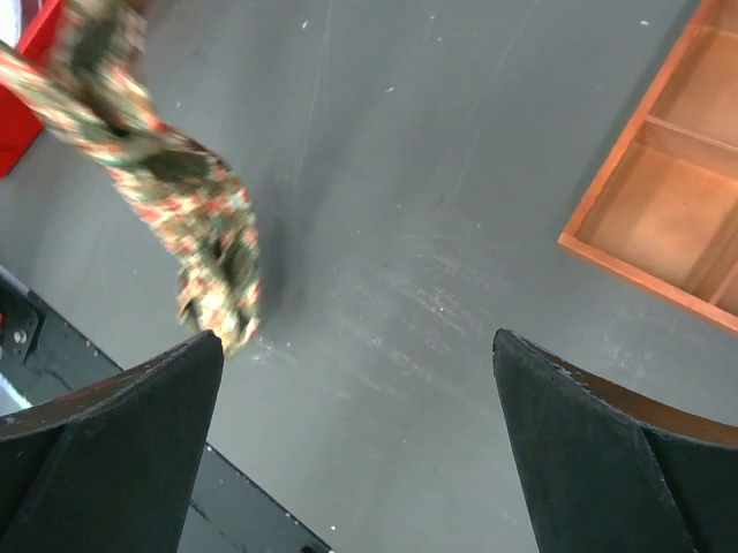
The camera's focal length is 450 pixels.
Would the gripper's fingertips be short of the wooden tray located at (654, 219) after a 8 centimetres push forward?
[A] No
[B] Yes
B
Seen in this image, does the gripper lie left or right of the fabric located at (88, 97)?
[A] left
[B] right
B
What is the camera-frame offset (left/right, up/down, forward/back) of the fabric located at (88, 97) relative to the wooden tray located at (654, 219)?
[A] right 34 centimetres, down 5 centimetres, back 7 centimetres
[B] right 34 centimetres, up 5 centimetres, back 7 centimetres
[C] left 34 centimetres, up 5 centimetres, back 7 centimetres
[D] left 34 centimetres, down 5 centimetres, back 7 centimetres
C
